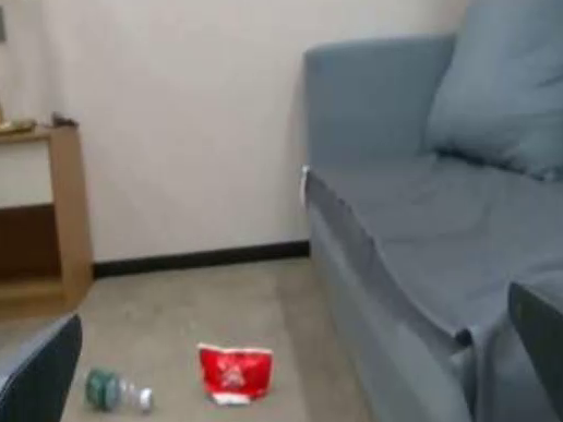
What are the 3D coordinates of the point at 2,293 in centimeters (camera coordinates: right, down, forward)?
(-88.9, 19.8, 166.0)

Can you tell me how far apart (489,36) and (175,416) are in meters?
1.098

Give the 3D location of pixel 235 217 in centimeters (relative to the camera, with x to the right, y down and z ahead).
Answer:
(-17.7, 2.0, 201.6)

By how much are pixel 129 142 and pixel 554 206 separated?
4.708 ft

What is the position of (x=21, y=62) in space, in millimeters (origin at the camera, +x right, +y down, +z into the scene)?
(-918, -392, 1873)

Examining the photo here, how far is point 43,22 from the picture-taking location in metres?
1.864

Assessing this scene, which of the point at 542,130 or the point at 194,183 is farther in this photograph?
the point at 194,183

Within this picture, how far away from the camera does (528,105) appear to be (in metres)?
1.253

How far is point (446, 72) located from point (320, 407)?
3.512 ft

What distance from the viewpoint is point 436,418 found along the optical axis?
607 mm

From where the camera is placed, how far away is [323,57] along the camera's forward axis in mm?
1822

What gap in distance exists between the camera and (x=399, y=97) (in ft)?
5.974

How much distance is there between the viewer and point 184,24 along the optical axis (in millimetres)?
1913

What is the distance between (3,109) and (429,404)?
5.789 ft

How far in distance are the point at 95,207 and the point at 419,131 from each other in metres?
1.164

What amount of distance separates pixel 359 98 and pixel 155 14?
0.742m

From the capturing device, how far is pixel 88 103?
1.912m

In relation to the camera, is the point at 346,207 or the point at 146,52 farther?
the point at 146,52

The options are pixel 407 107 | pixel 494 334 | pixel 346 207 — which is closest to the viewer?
pixel 494 334

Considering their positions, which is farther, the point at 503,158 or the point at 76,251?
the point at 76,251

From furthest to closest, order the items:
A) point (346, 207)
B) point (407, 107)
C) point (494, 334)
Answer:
point (407, 107)
point (346, 207)
point (494, 334)

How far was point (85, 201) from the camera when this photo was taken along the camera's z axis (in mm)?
1926

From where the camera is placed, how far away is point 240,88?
6.426 feet
